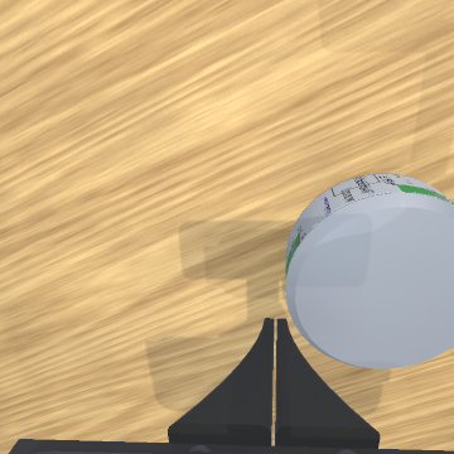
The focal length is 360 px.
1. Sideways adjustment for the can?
Seen from the wrist camera, the can is offset from the fingertips by 1.7 inches right.
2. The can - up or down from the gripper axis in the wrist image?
In the wrist camera frame, the gripper points at the can by going up.
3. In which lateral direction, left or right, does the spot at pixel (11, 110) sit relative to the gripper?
To bring the tool in line with the spot at pixel (11, 110), nudge it left.
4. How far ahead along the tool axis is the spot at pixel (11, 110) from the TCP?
The remaining forward travel before the fingers are even with the spot at pixel (11, 110) is 1.7 inches.
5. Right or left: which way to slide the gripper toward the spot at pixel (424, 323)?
In this image, the spot at pixel (424, 323) sits on the gripper's right.
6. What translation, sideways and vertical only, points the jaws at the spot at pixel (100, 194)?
To face the spot at pixel (100, 194) head-on, the hand should translate 3.3 inches left and 1.7 inches up.
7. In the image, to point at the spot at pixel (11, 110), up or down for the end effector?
In image space, the end effector points at the spot at pixel (11, 110) after moving up.
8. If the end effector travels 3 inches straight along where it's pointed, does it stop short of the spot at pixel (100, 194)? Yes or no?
No.
